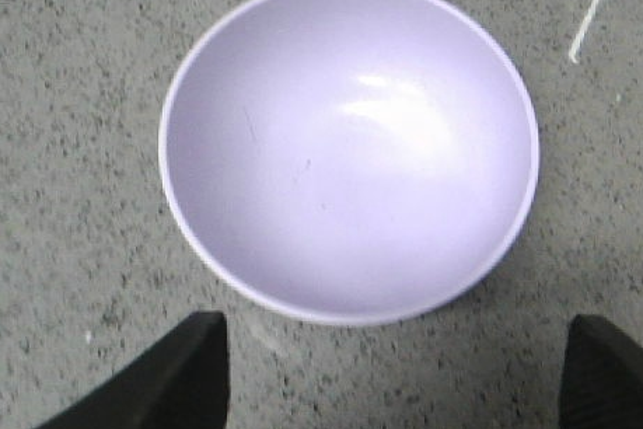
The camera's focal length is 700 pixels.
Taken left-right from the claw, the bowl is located two centimetres left.
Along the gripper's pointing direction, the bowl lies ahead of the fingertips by eighteen centimetres.
